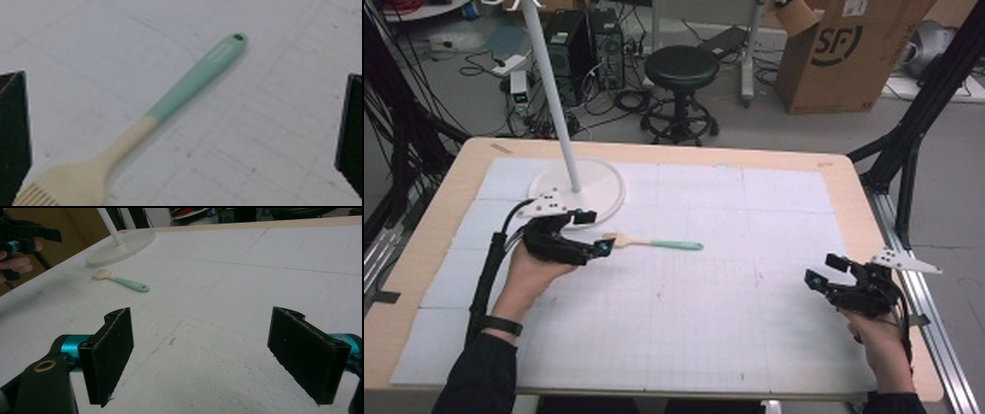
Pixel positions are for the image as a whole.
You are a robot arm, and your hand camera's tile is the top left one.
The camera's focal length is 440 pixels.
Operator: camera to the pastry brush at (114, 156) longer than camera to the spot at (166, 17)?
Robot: nope
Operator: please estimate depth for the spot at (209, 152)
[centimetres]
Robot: 23.0 centimetres
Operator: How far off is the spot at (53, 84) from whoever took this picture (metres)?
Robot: 0.243 metres
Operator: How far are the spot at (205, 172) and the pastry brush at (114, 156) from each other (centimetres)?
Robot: 4.6 centimetres
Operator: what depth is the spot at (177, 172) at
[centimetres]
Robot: 21.7 centimetres
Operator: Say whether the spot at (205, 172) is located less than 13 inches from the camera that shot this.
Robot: yep
